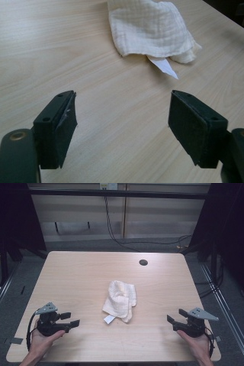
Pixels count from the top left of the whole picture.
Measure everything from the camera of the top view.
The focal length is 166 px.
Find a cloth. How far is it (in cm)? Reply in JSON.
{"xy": [151, 29], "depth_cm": 24.2}
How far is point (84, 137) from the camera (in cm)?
15.2
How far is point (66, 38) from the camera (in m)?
0.22
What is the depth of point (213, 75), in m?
0.27
